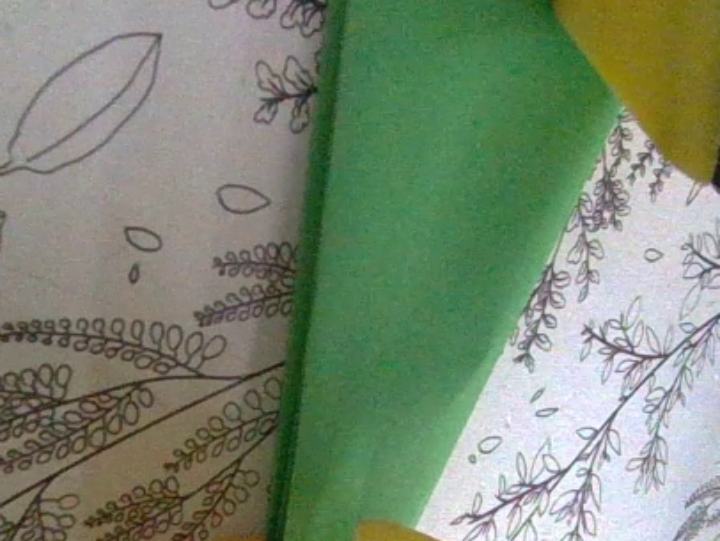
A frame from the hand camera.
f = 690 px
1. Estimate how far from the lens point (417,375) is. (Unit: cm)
9.9 centimetres
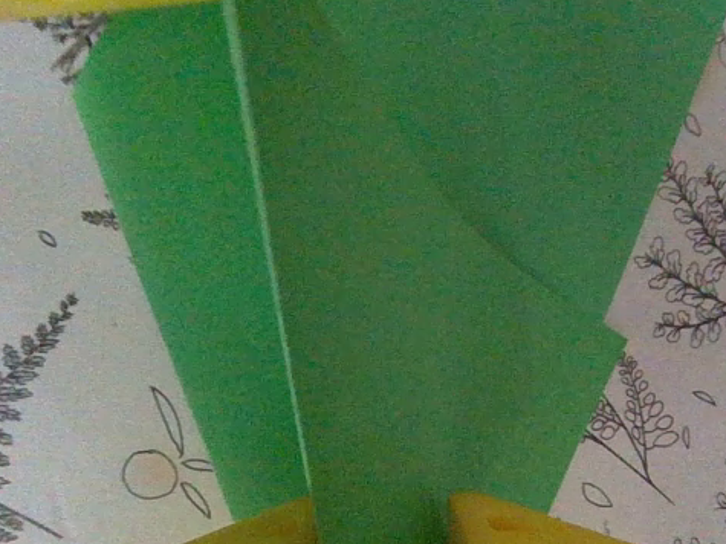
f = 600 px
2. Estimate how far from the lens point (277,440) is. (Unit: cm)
9.6 centimetres
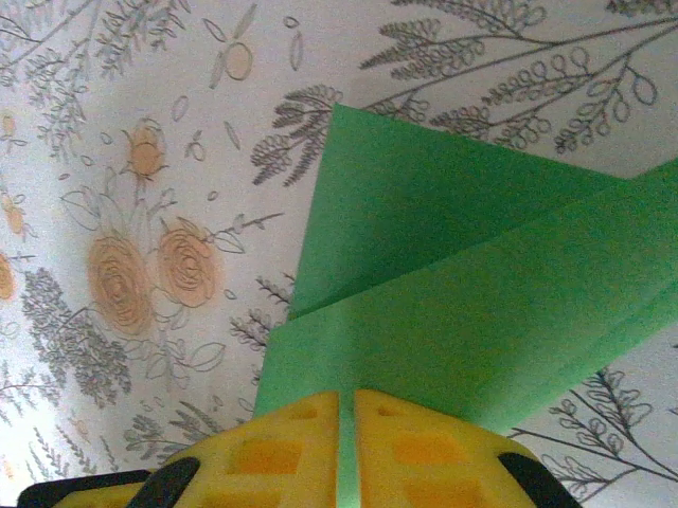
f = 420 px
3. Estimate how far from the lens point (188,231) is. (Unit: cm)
12.9 centimetres
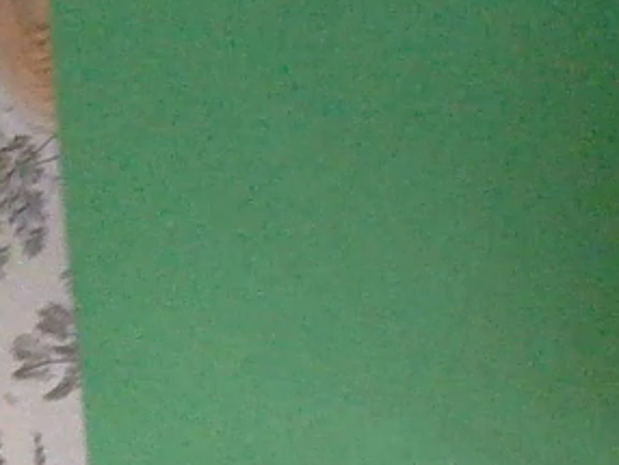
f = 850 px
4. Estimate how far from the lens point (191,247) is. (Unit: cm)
13.3 centimetres
